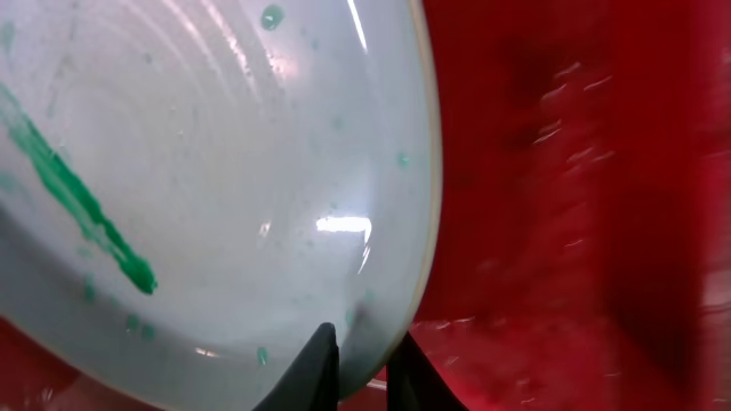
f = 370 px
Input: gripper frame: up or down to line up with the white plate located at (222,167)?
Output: Up.
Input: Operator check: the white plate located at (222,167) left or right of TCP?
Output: Left.
